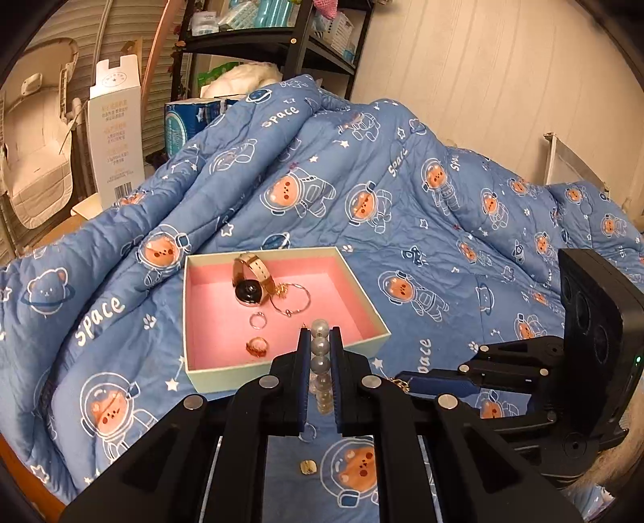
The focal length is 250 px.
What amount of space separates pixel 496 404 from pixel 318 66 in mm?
1339

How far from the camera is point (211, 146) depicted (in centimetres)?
36.0

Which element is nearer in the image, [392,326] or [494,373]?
[494,373]

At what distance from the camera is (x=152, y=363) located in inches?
7.51

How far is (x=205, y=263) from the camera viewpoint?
0.274 metres

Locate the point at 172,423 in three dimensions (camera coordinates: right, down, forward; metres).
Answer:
(-0.044, 0.045, 0.053)

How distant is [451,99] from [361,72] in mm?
508

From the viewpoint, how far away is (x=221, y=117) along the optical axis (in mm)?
357

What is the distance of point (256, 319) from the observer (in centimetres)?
27.7

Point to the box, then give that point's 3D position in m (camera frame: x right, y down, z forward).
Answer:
[225,378], at (-0.082, 0.091, 0.184)

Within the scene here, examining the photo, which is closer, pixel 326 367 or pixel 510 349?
pixel 326 367

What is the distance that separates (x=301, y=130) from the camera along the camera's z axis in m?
0.396

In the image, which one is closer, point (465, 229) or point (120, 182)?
point (120, 182)

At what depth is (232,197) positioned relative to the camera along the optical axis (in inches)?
12.46

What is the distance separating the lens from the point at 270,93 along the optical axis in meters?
0.388

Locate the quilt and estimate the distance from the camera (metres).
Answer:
(402, 193), 0.453 metres

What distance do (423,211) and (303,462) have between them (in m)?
0.506

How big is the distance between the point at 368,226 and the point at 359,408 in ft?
1.275

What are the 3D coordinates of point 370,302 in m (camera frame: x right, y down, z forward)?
(0.054, 0.035, 0.270)
